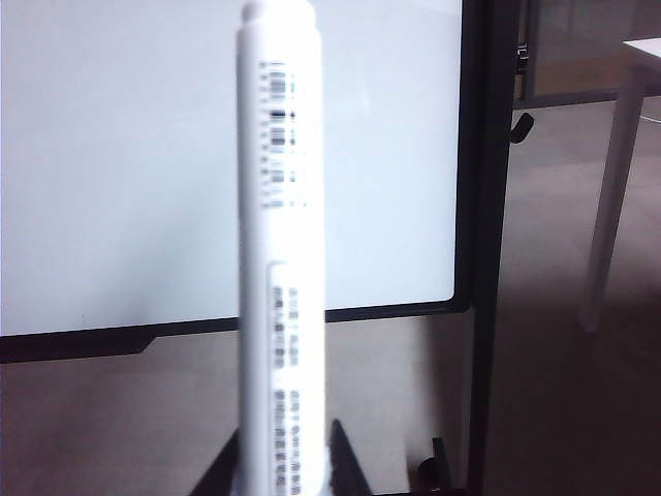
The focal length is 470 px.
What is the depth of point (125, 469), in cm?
117.4
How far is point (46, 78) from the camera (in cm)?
35.9
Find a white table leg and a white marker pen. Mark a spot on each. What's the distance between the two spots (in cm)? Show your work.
White table leg: pixel (632, 90), depth ~ 103.0 cm
White marker pen: pixel (281, 175), depth ~ 7.5 cm
Offset across the image ~ 73.5 cm
Depth offset = 103.0 - 7.5 = 95.5 cm
Total distance = sqrt(offset across the image**2 + depth offset**2) = sqrt(73.5**2 + 95.5**2) = 120.5 cm
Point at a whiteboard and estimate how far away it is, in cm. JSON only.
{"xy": [120, 237], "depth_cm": 43.2}
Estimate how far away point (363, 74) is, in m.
0.356
